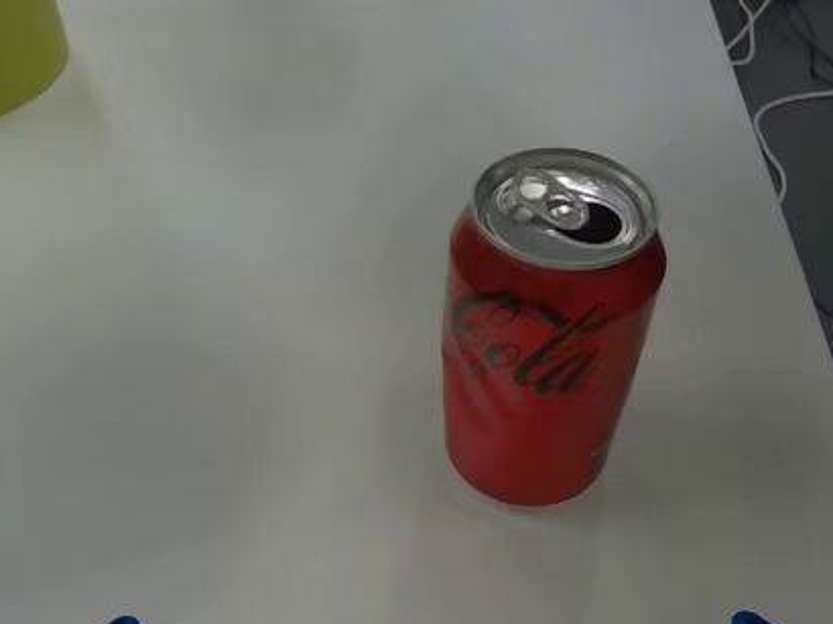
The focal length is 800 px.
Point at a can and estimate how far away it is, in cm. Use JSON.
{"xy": [549, 336], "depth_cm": 23.0}
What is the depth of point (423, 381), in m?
0.351
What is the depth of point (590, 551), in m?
0.301
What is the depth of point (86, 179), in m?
0.438
